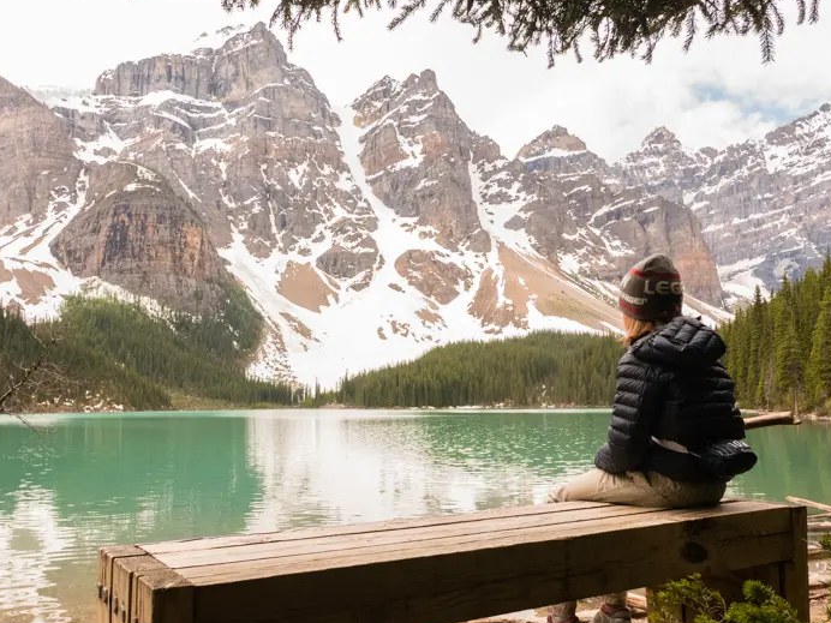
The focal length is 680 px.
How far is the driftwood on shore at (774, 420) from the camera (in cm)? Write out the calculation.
Edges: (743, 423), (796, 417)
True size ≈ 31.4 cm
Apparent size = √((796 − 743)² + (423 − 417)²) = 53 px
Distance from the camera = focal length × true size / apparent size = 680 × 31.4 / 53 = 402.9 cm
